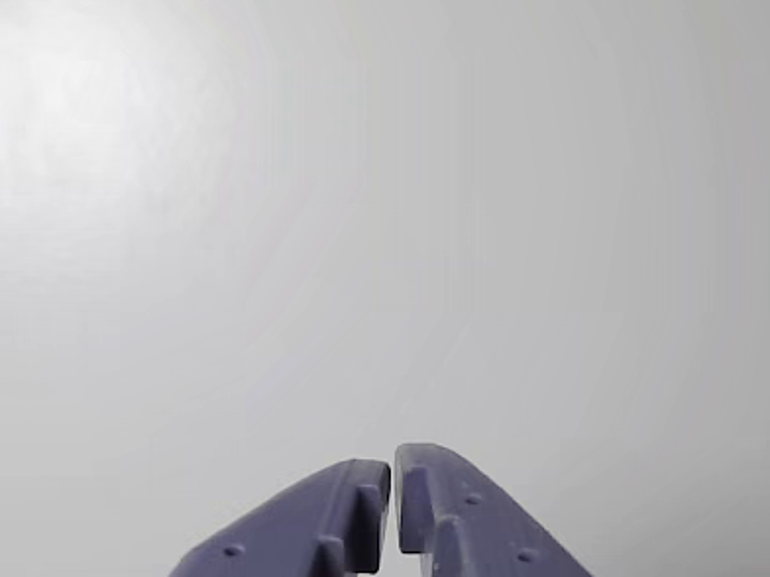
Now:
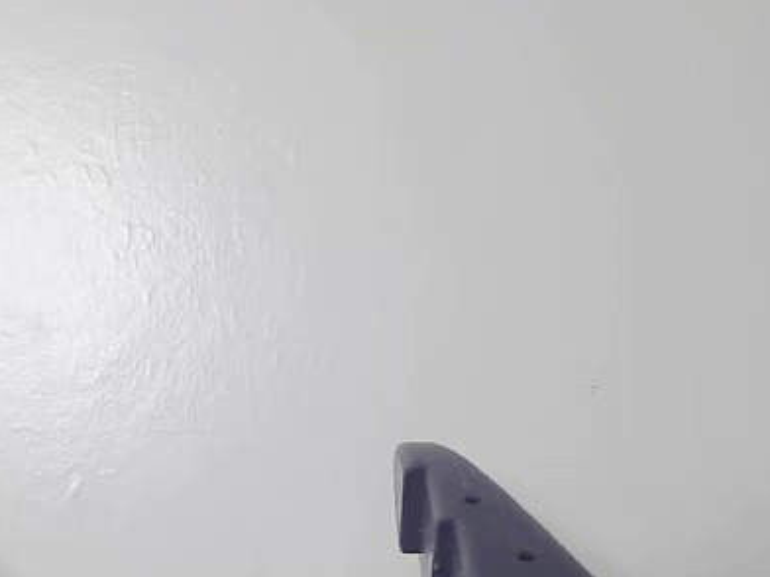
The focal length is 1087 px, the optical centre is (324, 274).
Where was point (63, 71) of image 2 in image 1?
[166, 81]
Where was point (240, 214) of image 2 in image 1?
[272, 168]
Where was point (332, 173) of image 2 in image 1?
[323, 144]
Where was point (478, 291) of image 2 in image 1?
[403, 212]
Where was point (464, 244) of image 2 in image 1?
[396, 185]
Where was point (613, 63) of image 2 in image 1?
[490, 75]
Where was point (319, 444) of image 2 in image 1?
[316, 296]
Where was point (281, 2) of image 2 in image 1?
[293, 38]
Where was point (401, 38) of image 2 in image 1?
[363, 61]
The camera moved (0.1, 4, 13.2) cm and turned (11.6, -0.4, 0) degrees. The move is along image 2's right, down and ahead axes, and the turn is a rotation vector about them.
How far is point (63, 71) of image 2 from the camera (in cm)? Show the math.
Match in image 1: (166, 81)
Lens distortion: too large to triangulate
Depth ≈ 17.1 cm
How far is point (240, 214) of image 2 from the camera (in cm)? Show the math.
Match in image 1: (272, 168)
Lens distortion: small
Corrected for the turn = (272, 168) rotated by (-11.6, 0.4, 0) degrees = (280, 389)
Parallax in y = 389 - 214 = 175 px
Pixels from centre = 389 - 274 = 115 px
Depth = (focal length × move down - pixels from centre × move ahead) / parallax = (1087 × 4 - 115 × 13.2) / 175 = (4348 - 1518) / 175 = 2830 / 175 = 16.2 cm
